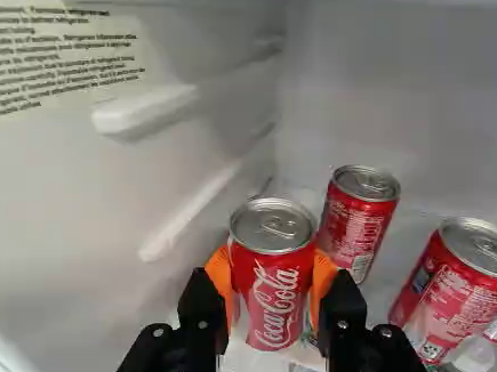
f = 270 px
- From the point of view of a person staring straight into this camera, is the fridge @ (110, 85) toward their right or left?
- Right.
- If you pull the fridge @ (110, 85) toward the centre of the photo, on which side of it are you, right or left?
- Right.
